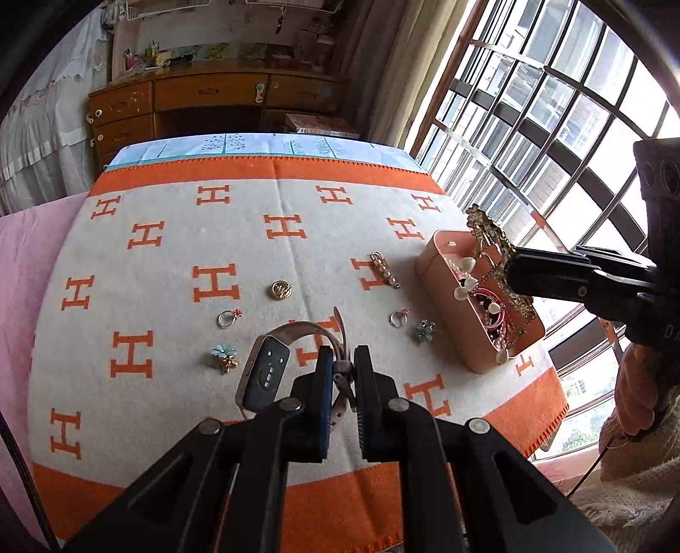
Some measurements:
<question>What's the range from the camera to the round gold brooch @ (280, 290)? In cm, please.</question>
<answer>24.7 centimetres.</answer>
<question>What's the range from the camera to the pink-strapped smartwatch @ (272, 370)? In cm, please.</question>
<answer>13.3 centimetres.</answer>
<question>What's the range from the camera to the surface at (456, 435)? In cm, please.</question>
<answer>6.7 centimetres.</answer>
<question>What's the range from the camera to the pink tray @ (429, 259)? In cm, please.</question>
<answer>29.1 centimetres.</answer>
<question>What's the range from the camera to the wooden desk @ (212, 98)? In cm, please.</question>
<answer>76.4 centimetres.</answer>
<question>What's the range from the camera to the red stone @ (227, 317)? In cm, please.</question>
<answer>21.9 centimetres.</answer>
